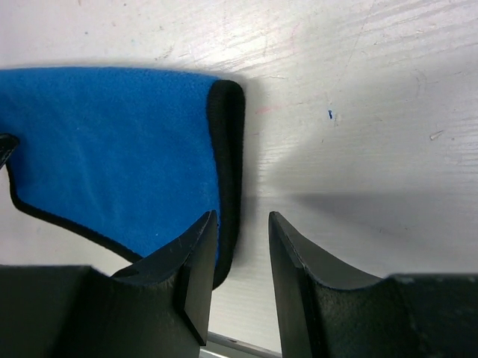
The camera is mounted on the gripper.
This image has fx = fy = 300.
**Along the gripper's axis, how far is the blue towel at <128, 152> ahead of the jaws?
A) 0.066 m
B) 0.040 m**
A

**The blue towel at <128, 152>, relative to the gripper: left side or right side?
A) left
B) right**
A

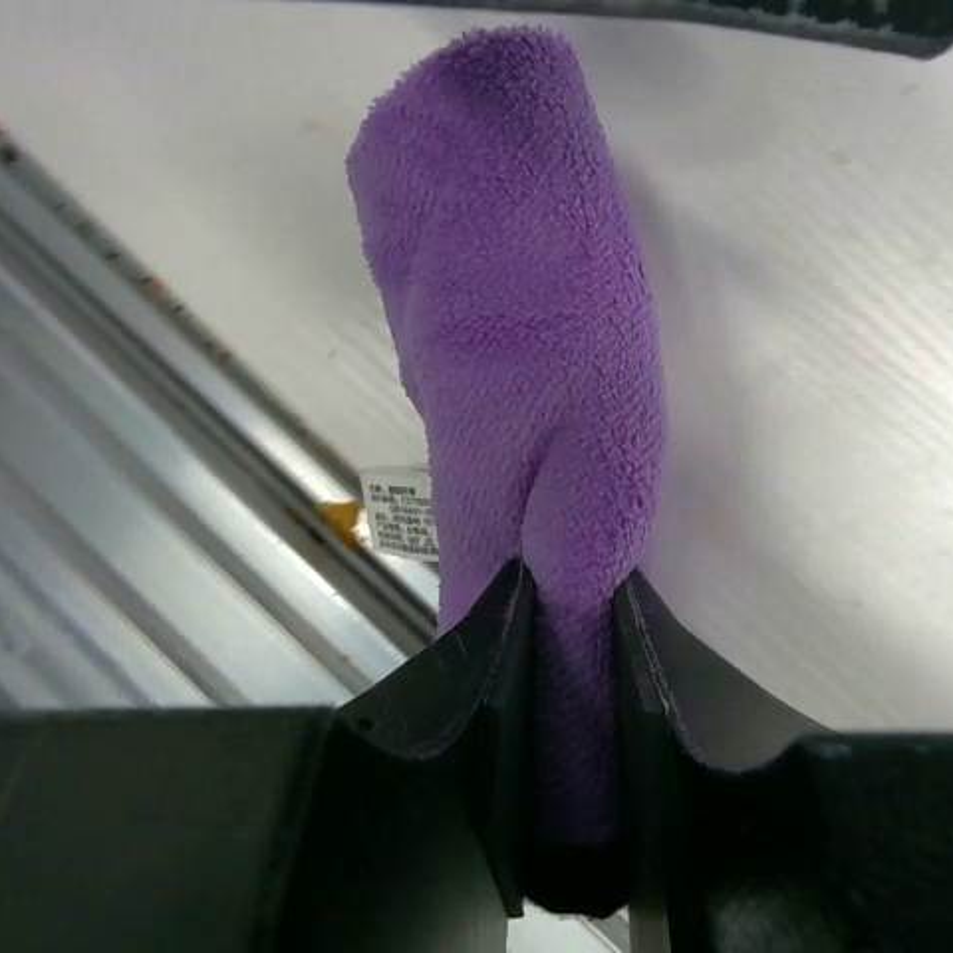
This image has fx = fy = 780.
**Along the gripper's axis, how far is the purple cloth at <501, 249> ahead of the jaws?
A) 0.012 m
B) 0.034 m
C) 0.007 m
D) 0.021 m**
B

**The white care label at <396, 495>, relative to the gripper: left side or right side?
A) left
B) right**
A

